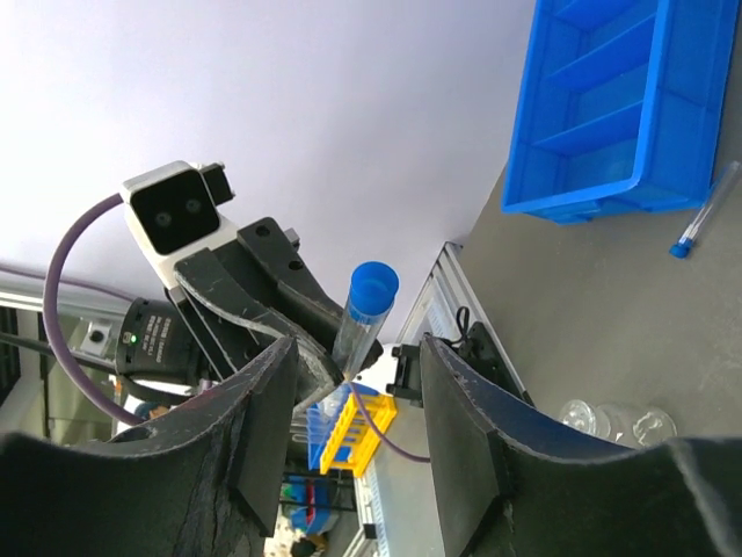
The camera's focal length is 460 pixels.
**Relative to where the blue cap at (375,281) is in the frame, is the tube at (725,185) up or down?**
up

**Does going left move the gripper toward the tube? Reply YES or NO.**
NO

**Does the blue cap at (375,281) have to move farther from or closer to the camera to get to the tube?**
farther

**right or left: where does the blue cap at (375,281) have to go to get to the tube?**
right

